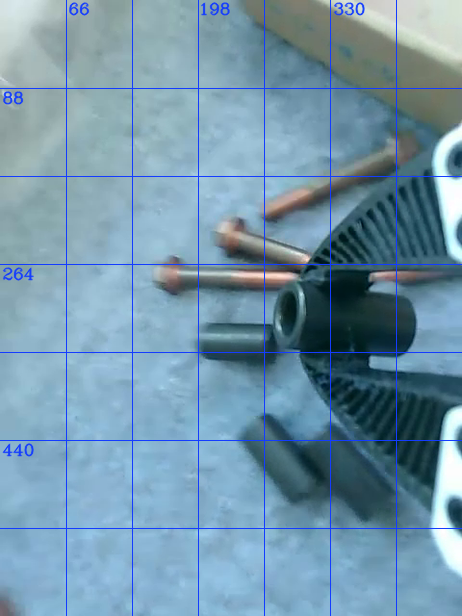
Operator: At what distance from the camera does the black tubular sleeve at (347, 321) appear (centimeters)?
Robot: 11.3 cm.
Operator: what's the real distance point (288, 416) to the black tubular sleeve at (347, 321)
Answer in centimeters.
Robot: 9.2 cm.
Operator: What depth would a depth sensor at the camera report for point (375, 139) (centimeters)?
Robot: 19.9 cm.
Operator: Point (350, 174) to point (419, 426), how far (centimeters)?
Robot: 13.8 cm.
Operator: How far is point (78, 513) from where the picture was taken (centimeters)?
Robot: 24.0 cm.
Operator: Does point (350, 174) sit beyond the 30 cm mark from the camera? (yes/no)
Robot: No.
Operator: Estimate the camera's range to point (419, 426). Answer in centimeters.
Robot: 8.0 cm.
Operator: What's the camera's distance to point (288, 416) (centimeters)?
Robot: 19.3 cm.
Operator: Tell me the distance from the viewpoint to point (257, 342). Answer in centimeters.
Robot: 19.2 cm.
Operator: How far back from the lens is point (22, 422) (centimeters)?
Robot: 27.8 cm.
